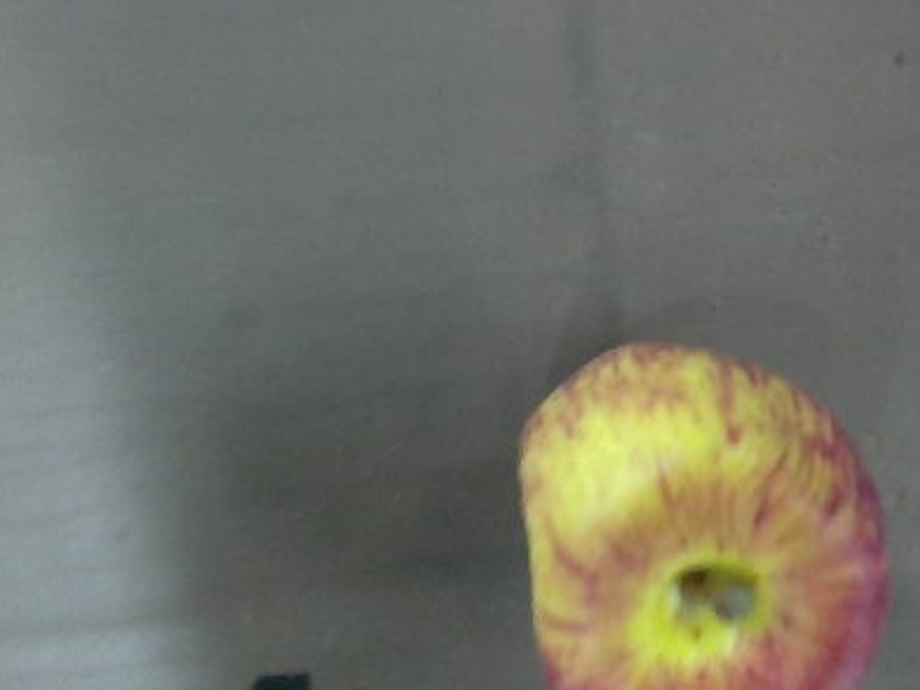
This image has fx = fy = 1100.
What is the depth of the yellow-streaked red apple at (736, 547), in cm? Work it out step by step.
Physical size ≈ 5.5 cm
Endpoints: (531, 564), (882, 535)
Size in pixels = √((882 − 531)² + (564 − 535)²) = 352 px
Distance from the camera = focal length × physical size ÷ size in pixels = 1100 × 5.5 ÷ 352 = 17.2 cm
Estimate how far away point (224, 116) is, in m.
0.215
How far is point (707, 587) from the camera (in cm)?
17.3
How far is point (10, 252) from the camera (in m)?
0.220
